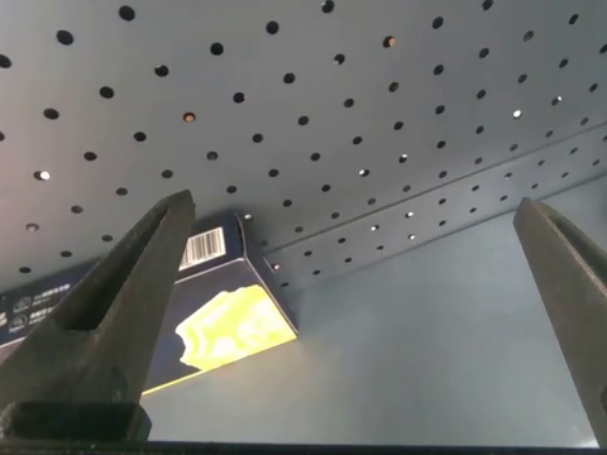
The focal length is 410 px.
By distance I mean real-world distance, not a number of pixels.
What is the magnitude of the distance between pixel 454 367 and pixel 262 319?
124 millimetres

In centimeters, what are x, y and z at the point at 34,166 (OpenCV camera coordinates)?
(-12.0, -2.8, 19.1)

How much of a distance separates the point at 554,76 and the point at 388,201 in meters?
0.119

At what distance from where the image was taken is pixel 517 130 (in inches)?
10.03

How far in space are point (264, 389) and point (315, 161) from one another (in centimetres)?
15.5

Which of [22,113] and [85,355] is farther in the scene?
[22,113]

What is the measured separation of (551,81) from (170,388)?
0.314m

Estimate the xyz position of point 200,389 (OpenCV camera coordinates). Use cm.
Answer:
(-7.0, 11.2, 28.6)

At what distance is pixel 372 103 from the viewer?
0.703 ft

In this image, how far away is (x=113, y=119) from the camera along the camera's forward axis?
0.185 m

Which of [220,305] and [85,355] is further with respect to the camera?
[220,305]

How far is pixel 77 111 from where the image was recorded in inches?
7.03

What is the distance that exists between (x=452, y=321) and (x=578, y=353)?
0.185 metres

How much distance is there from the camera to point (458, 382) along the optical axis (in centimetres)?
24.8

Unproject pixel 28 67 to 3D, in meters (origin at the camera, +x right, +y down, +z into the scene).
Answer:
(-0.104, -0.061, 0.161)

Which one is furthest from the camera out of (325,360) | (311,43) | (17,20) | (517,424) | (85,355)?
(325,360)

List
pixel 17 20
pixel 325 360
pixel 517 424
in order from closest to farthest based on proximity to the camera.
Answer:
1. pixel 17 20
2. pixel 517 424
3. pixel 325 360

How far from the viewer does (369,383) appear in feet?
0.855

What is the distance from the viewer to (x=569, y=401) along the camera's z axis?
0.226 metres

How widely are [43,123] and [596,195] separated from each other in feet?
1.163

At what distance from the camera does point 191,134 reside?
0.200m

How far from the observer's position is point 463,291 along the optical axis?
0.283 metres

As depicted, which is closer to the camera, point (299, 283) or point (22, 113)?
point (22, 113)
